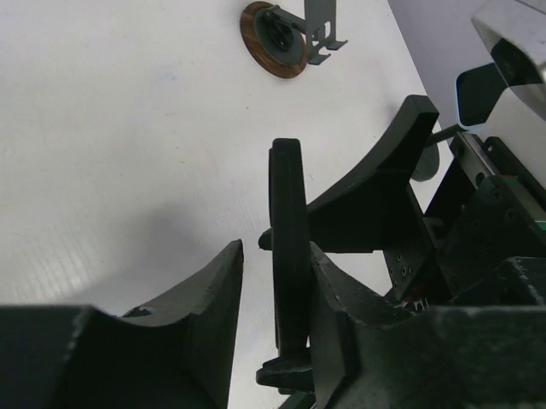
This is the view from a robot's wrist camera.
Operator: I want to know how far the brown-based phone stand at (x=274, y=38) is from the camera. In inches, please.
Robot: Looking through the camera, the brown-based phone stand at (x=274, y=38) is about 14.4 in away.
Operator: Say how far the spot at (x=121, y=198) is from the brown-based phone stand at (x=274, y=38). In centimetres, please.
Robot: The distance separating the spot at (x=121, y=198) and the brown-based phone stand at (x=274, y=38) is roughly 24.5 cm.
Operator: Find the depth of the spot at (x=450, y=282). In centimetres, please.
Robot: The distance between the lens and the spot at (x=450, y=282) is 14.8 cm.
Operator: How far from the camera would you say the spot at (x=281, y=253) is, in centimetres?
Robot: Along the camera's viewing axis, the spot at (x=281, y=253) is 10.4 cm out.
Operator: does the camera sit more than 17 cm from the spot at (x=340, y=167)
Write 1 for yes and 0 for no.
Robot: 1
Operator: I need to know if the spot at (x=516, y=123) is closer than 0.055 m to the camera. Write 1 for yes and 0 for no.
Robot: 0
